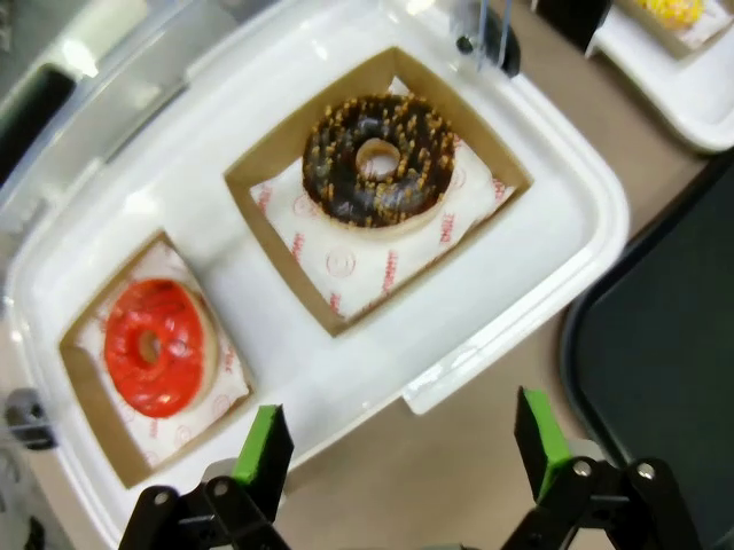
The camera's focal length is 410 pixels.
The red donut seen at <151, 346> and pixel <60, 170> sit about 7.5 inches from each other.
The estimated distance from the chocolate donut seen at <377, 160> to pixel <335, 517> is 9.3 inches.
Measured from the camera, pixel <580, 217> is 9.3 inches away.
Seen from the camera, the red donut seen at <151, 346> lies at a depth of 10.0 inches.
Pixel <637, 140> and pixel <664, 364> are 6.3 inches apart.
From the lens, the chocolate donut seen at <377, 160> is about 9.8 inches away.
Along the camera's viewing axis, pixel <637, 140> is 9.5 inches out.
